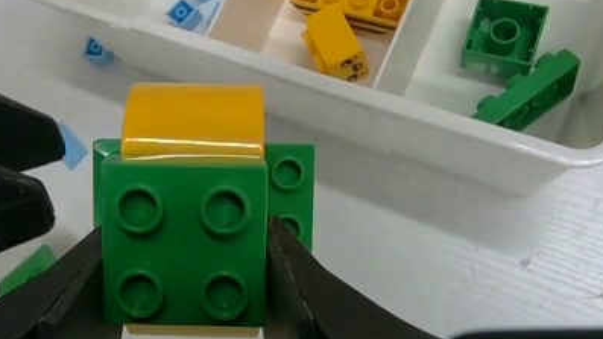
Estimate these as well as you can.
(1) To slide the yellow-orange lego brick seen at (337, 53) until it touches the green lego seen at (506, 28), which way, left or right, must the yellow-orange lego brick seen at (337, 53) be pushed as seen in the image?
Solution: Right.
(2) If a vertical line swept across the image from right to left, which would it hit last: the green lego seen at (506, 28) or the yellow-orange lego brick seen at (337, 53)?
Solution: The yellow-orange lego brick.
